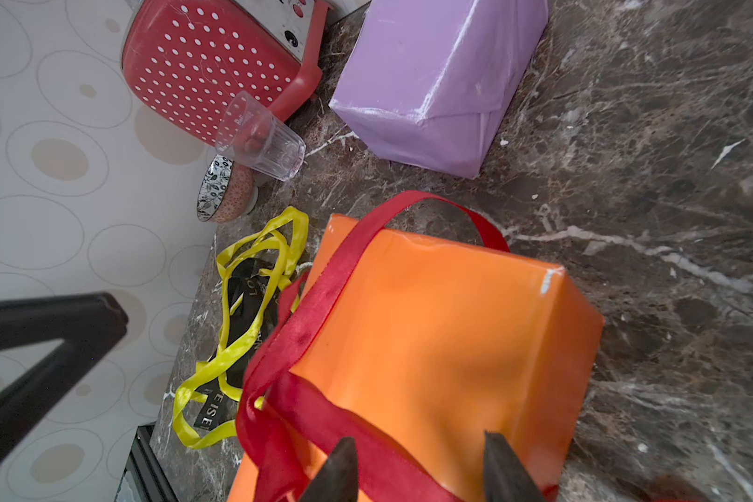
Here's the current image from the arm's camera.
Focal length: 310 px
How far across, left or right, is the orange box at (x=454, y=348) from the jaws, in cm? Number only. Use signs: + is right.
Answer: 1.2
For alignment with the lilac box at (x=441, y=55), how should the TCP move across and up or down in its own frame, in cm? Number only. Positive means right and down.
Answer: [1.3, -11.6]
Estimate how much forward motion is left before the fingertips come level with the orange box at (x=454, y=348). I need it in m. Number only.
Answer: 0.029
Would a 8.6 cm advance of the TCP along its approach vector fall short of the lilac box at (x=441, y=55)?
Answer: Yes
